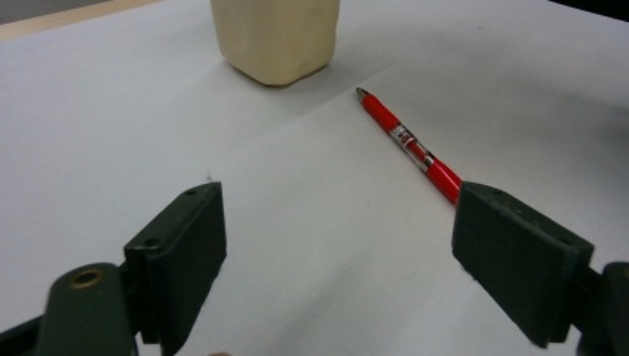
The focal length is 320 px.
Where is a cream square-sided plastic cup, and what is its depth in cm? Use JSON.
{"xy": [276, 33], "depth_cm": 22.8}
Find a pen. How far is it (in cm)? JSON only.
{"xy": [444, 178], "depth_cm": 20.0}
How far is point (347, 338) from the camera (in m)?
0.146
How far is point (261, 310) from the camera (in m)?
0.153
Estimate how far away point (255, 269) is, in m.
0.167
